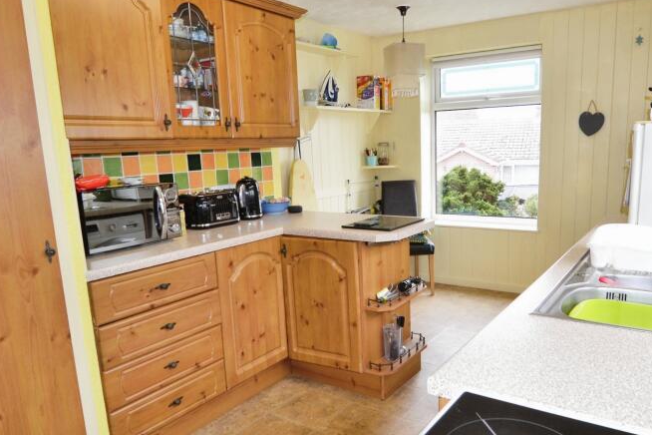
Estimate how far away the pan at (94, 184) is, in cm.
202.6
